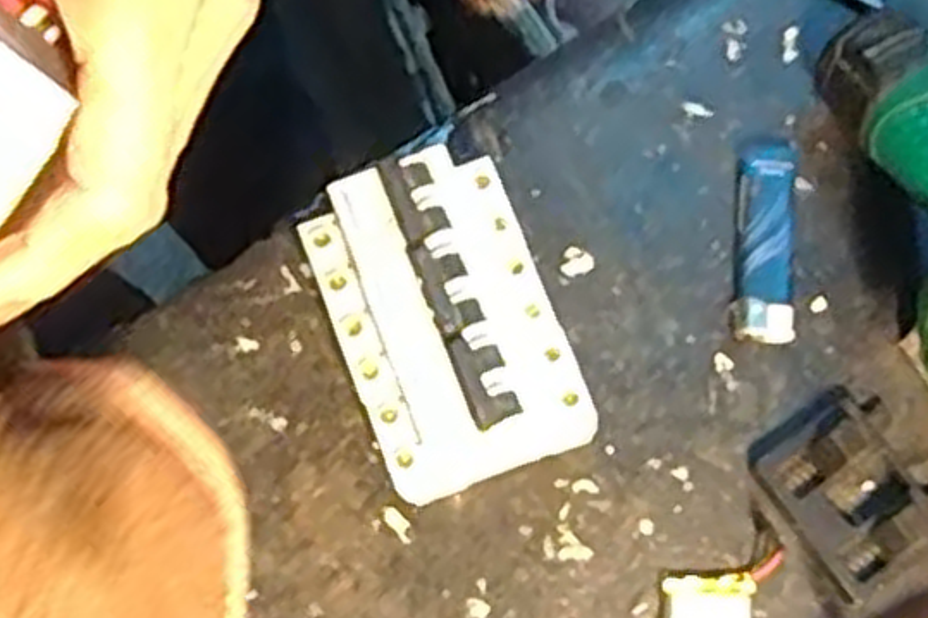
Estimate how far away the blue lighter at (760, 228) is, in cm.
47.6
